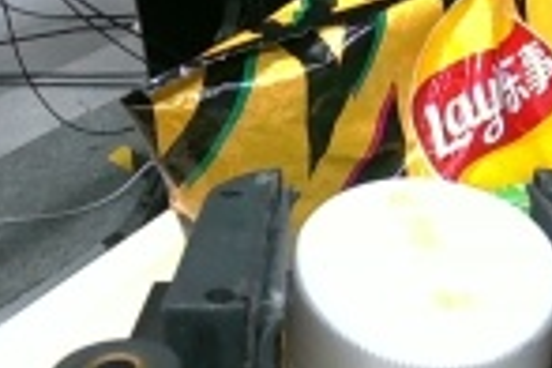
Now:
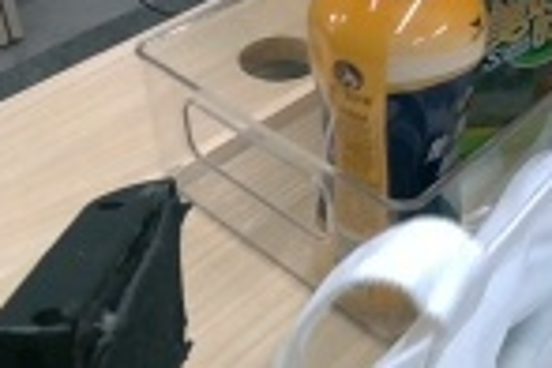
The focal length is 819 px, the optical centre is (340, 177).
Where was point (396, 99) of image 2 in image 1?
out of view
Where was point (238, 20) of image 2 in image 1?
out of view
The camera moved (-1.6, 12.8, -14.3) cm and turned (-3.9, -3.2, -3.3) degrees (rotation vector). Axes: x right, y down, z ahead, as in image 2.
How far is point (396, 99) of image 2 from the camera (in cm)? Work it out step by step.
Same point in image 1: out of view, so can't triangulate
Estimated depth ≈ 26.2 cm
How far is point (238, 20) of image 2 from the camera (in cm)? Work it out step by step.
Same point in image 1: out of view, so can't triangulate
Estimated depth ≈ 39.2 cm
